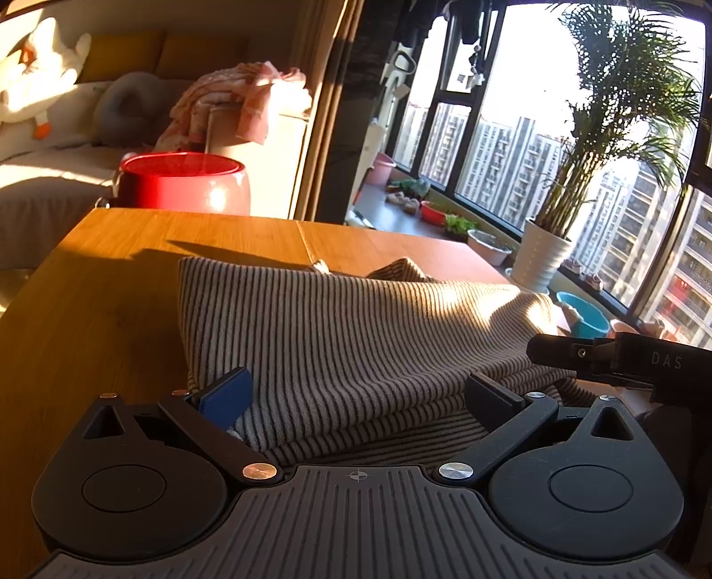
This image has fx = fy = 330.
The depth of the surface at (627, 173) is 1.4 m.
The depth of the surface at (567, 289) is 1.8 m.
The depth of the surface at (208, 126) is 0.6 m.
The depth of the surface at (455, 105) is 2.8 m.
The depth of the surface at (402, 147) is 3.7 m.
The distance separating the surface at (567, 289) and the surface at (208, 126) is roughly 2.0 m.
In the real scene, the surface at (627, 173) and the surface at (455, 105) are separated by 1.9 m, point to point.
